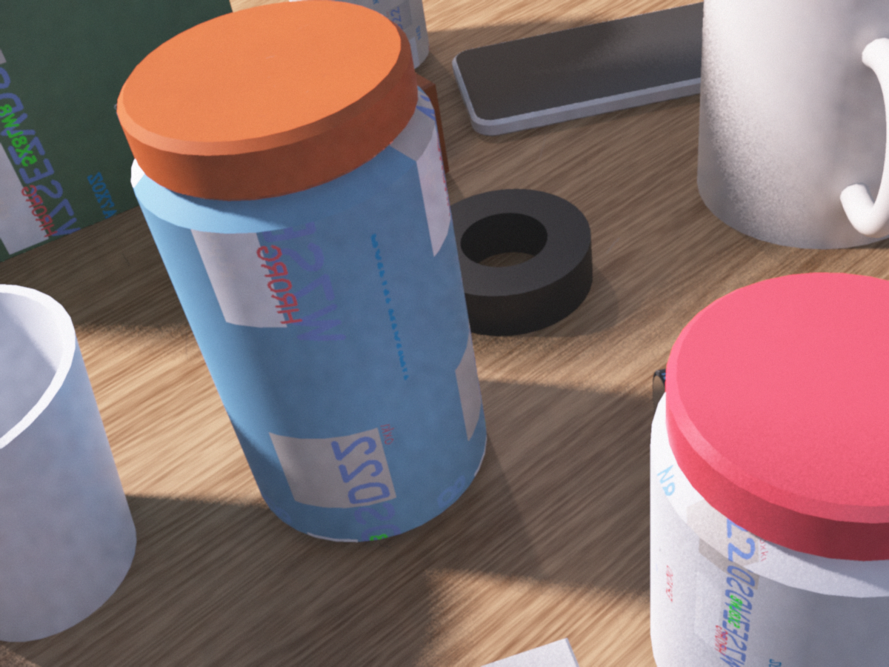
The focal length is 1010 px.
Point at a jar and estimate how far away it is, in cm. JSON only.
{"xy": [315, 259], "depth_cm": 22.4}
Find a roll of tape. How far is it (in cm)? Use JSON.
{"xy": [531, 281], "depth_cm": 34.8}
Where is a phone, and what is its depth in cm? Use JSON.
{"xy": [582, 71], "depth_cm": 47.0}
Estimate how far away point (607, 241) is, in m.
0.389
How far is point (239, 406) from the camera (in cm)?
26.8
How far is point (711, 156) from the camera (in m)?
0.379
